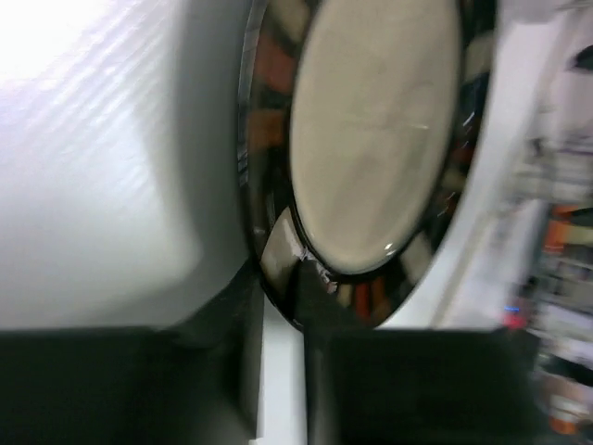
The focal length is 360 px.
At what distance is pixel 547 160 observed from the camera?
0.47 metres

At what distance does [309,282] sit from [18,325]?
3.00 inches

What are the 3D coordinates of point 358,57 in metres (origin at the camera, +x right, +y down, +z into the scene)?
(0.024, -0.069, 0.151)

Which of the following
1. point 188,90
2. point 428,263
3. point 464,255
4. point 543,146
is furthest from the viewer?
point 543,146

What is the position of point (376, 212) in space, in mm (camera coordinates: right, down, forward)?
(43, -6, 203)

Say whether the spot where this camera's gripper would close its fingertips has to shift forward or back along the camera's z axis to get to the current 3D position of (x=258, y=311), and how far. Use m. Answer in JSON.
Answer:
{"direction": "back", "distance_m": 0.042}

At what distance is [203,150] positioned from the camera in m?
0.11

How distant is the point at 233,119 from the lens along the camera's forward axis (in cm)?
12.0

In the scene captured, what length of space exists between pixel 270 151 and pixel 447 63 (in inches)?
6.17

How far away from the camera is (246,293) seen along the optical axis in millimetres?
103

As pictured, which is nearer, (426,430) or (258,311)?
(426,430)

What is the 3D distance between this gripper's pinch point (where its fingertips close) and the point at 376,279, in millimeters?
81

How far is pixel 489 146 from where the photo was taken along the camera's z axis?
389 mm

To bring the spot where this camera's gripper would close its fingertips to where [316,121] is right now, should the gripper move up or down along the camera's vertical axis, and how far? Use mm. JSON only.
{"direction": "up", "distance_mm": 58}

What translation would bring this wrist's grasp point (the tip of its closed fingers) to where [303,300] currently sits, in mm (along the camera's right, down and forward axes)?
(8, 3, -51)

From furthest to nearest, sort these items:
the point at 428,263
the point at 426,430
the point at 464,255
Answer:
1. the point at 464,255
2. the point at 428,263
3. the point at 426,430

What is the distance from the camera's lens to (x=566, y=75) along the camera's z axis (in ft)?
1.80

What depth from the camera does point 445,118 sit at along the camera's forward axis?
23.3cm

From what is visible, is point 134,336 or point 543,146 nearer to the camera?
point 134,336

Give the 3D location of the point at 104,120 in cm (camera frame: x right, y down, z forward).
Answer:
(-4.8, -2.5, 8.9)

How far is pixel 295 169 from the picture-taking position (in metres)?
0.14

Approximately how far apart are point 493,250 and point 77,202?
56.4cm

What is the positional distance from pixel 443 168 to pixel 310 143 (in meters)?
0.14

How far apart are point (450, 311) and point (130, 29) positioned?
0.47 meters

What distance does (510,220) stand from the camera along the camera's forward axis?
523 mm
